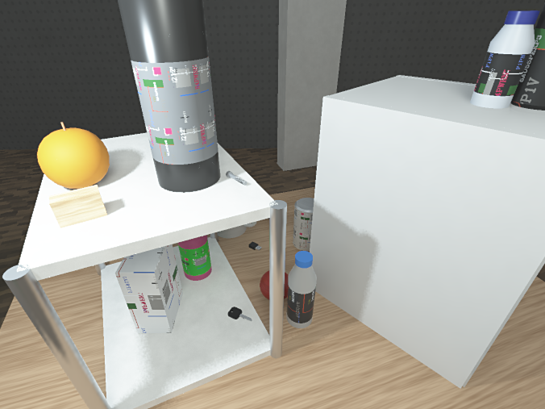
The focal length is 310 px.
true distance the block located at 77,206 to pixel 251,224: 52.2 cm.
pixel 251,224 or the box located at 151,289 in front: The box located at 151,289.
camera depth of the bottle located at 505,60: 39.3 cm.
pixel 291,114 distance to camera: 243.9 cm.
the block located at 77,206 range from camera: 34.0 cm.
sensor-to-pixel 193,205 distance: 38.4 cm.
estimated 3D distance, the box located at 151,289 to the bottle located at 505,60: 57.7 cm.
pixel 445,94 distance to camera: 48.6 cm.
